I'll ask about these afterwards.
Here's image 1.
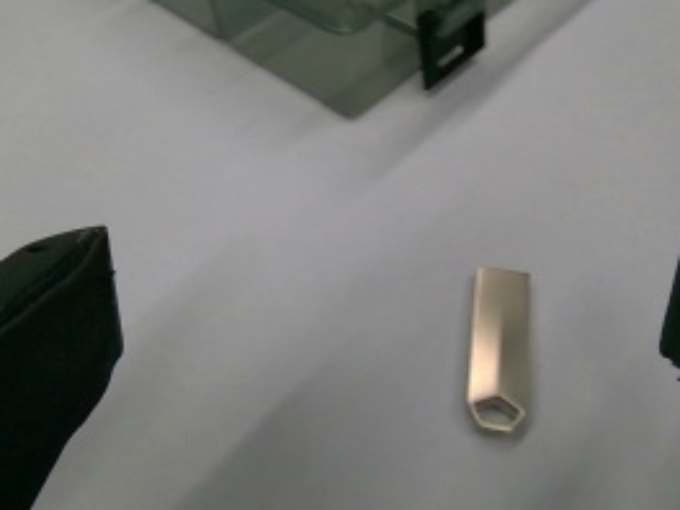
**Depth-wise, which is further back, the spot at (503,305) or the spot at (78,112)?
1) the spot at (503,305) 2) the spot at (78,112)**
2)

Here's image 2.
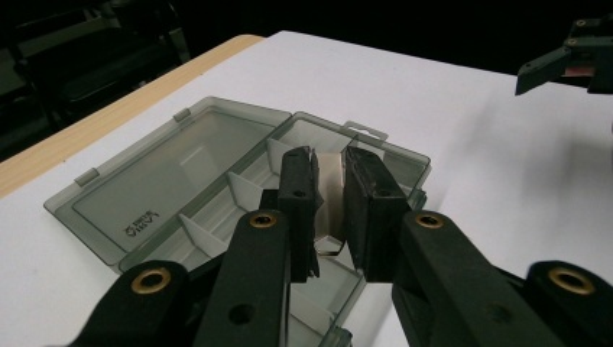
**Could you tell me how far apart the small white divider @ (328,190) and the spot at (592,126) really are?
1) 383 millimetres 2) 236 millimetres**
1)

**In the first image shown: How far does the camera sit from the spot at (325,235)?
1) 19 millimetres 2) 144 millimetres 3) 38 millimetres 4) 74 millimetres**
2)

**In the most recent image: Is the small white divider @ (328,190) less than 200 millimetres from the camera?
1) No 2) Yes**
2)

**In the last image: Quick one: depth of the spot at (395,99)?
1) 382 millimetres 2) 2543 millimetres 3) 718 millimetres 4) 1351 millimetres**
1)

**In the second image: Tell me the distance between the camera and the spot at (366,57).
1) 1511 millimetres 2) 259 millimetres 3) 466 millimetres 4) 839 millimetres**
3)

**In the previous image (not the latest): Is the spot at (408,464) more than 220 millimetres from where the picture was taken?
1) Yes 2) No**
2)

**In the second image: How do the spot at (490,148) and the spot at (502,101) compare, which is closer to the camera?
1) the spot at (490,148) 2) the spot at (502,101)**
1)

